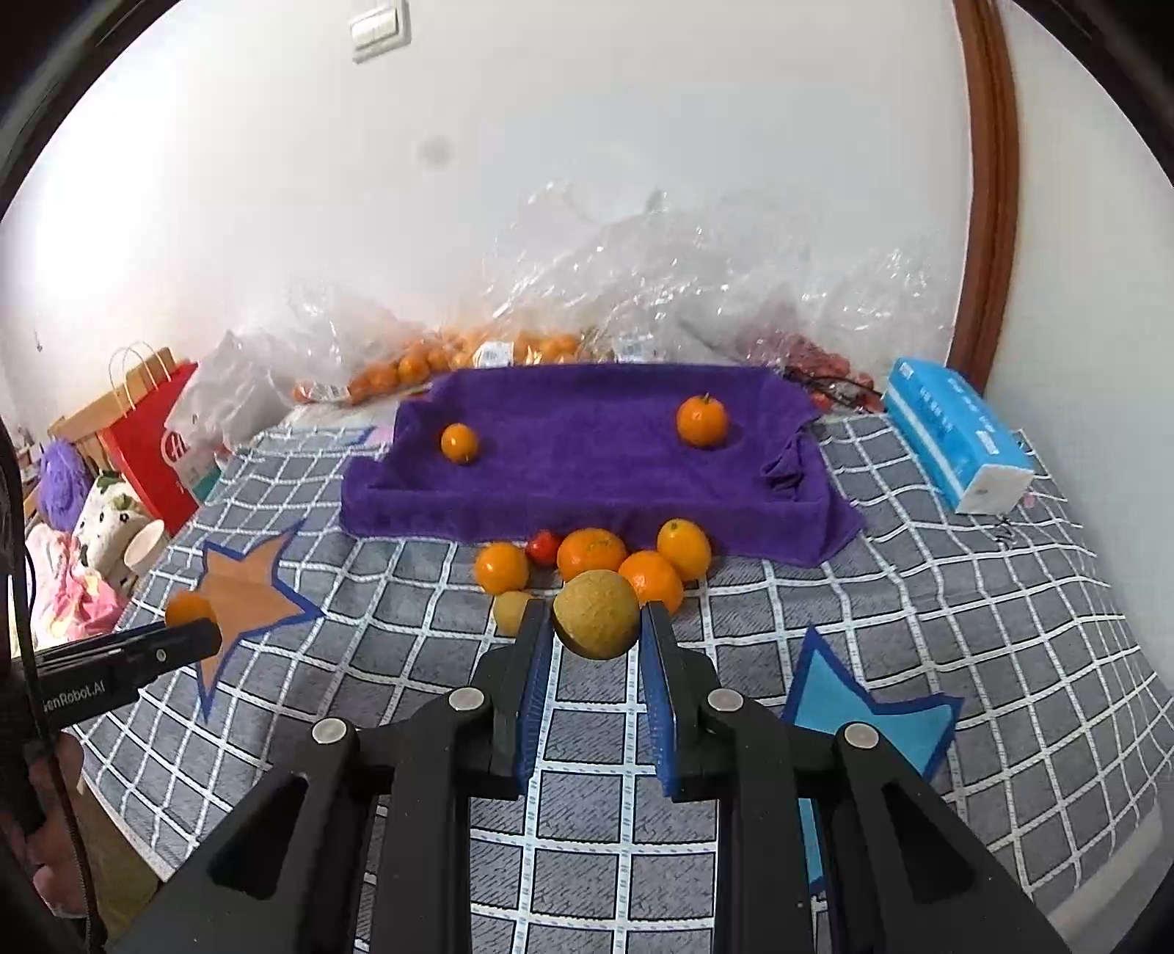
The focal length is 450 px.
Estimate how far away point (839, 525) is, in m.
0.280
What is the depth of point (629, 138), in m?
0.400
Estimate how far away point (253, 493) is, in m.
0.379
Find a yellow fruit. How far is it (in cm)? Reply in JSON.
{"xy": [682, 544], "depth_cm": 25.4}
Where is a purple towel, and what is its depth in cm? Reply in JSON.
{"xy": [580, 445], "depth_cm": 38.4}
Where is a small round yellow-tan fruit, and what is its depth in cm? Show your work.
Pixel: (596, 607)
Edges: (596, 570), (596, 659)
Apparent size = 659 − 570 = 89 px
Real size ≈ 2.4 cm
Distance from the camera = focal length × real size ÷ apparent size = 450 × 2.4 ÷ 89 = 12.1 cm
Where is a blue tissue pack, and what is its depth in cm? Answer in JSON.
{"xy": [976, 461], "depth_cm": 25.0}
